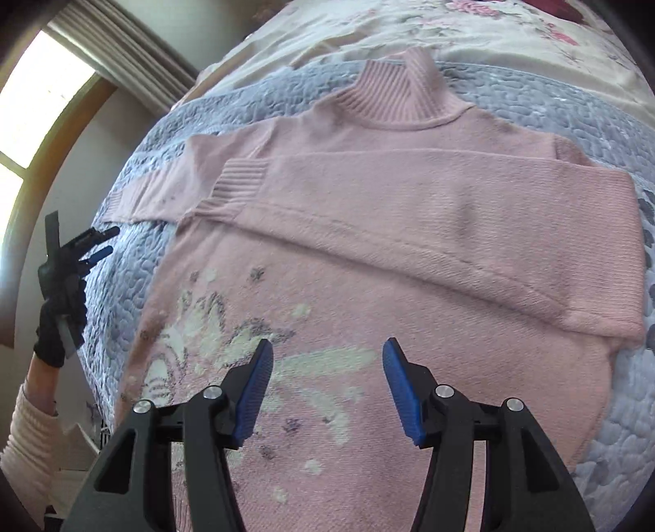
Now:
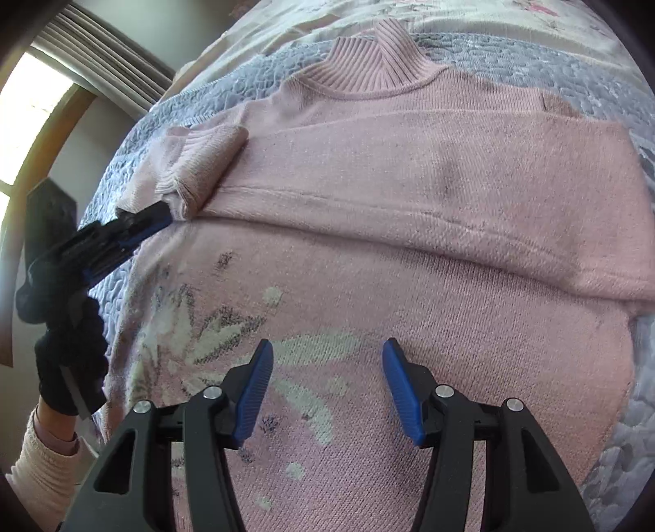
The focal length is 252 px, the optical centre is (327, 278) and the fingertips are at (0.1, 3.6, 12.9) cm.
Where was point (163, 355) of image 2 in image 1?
[190, 357]
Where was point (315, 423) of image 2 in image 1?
[333, 426]
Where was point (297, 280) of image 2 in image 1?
[325, 299]
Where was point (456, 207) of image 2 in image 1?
[469, 248]
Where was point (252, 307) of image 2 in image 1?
[283, 320]
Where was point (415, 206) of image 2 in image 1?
[433, 245]
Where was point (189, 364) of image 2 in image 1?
[218, 367]
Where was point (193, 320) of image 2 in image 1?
[224, 327]
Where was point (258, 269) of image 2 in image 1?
[289, 286]
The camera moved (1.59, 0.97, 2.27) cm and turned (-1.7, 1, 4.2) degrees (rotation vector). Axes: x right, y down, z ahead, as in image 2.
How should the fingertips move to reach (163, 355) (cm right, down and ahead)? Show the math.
Match in image 1: (190, 357)
Lens distortion: too large to triangulate
Depth by eye ≈ 17.3 cm
Right of the camera ≈ -14.0 cm
Down from the camera ≈ 6.5 cm
Offset = (right, down, depth) - fingertips = (-14.0, 6.5, 17.3) - (0.1, 3.6, 12.9) = (-14.1, 2.9, 4.4) cm
Is that point where the fingertips would close? no
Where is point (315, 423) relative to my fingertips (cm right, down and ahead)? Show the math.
Match in image 1: (333, 426)
Lens distortion: too large to triangulate
Depth by eye ≈ 12.3 cm
Right of the camera ≈ -0.7 cm
Down from the camera ≈ 8.0 cm
Offset = (right, down, depth) - fingertips = (-0.7, 8.0, 12.3) - (0.1, 3.6, 12.9) = (-0.8, 4.4, -0.6) cm
Is that point where the fingertips would close? no
